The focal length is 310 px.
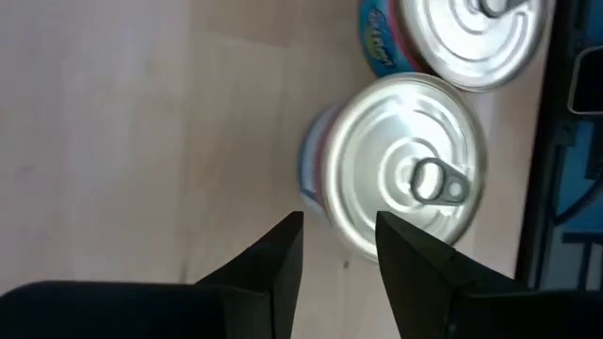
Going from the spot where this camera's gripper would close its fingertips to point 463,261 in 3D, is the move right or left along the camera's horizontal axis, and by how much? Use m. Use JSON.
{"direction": "right", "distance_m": 0.025}

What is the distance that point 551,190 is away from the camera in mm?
218

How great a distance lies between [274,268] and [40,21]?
13.4 cm

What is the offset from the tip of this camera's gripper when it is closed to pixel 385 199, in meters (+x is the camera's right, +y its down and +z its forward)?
(0.024, -0.008, 0.019)

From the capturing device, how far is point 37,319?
0.036 metres

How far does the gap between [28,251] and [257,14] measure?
0.462 feet

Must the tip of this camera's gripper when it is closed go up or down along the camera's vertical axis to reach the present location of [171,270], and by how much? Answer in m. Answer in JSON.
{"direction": "down", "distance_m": 0.027}

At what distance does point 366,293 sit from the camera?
180 millimetres

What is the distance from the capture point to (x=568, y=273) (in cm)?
23.6

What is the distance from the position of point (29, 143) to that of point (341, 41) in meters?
0.145

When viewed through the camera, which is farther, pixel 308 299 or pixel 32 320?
pixel 308 299

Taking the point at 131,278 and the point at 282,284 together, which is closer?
the point at 282,284

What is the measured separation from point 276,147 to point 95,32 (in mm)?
89

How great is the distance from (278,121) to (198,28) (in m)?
0.055

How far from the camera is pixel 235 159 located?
0.146 metres

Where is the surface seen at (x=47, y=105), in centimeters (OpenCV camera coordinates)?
(-10.2, -2.6, 12.0)

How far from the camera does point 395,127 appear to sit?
0.126 m

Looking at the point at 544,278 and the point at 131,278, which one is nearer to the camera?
the point at 131,278

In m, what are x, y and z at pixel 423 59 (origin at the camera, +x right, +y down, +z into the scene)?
(0.050, -0.047, 0.128)

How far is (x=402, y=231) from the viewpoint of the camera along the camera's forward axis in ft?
0.281

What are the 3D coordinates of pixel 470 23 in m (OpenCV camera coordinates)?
(0.074, -0.066, 0.134)

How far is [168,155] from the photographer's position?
13.6 cm

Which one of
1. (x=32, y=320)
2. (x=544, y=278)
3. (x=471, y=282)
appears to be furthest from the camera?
(x=544, y=278)

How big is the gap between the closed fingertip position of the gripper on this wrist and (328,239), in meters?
0.061

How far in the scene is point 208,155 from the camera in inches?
5.59

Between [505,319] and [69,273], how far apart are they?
155 millimetres

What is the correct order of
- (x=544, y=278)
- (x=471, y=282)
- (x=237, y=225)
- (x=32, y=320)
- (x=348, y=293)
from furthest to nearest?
(x=544, y=278)
(x=348, y=293)
(x=237, y=225)
(x=471, y=282)
(x=32, y=320)
